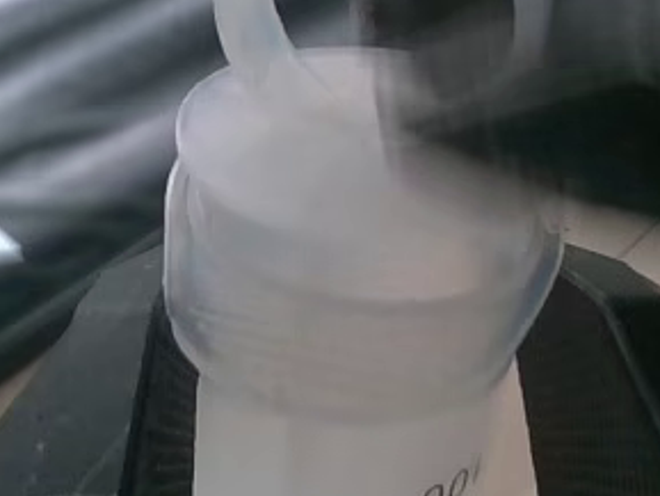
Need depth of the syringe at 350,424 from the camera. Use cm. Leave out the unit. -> 8.4
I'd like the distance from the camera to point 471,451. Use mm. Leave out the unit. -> 95
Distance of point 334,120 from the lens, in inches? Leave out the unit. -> 3.2
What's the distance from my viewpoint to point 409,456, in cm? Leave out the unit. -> 8.9
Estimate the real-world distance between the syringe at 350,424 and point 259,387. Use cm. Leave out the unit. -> 0.9
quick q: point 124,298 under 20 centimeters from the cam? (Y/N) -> Y
